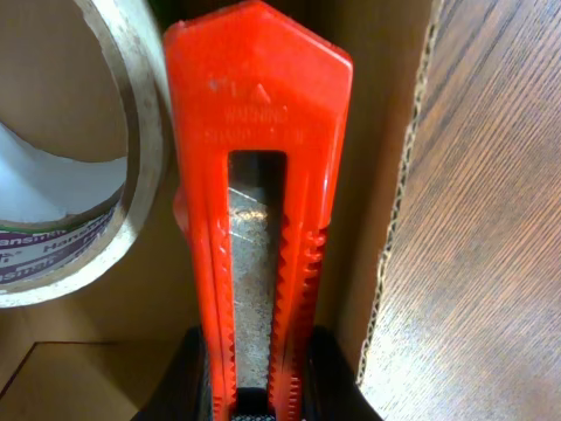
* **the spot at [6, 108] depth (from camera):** 0.138 metres
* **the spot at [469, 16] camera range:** 0.136 metres
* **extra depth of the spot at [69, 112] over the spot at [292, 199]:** 0.077 metres
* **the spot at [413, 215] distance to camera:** 0.172 metres
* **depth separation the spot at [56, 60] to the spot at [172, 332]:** 0.059 metres
